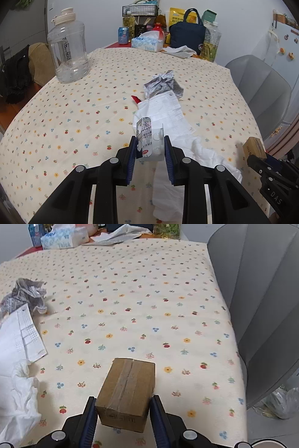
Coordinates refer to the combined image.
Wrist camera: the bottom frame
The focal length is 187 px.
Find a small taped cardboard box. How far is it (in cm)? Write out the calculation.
Position in the image: (130, 381)
Endpoints: (117, 428), (134, 359)
Span in the image = sqrt((134 - 117)^2 + (428 - 359)^2) = 71 px
Actual span ≈ 5.0 cm
Depth = focal length * actual span / span in the image = 187 * 5.0 / 71 = 13.2 cm
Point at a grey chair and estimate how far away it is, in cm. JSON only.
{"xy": [274, 303], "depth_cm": 37.2}
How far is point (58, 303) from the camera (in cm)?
27.7
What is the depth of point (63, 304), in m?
0.272
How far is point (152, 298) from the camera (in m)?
0.262
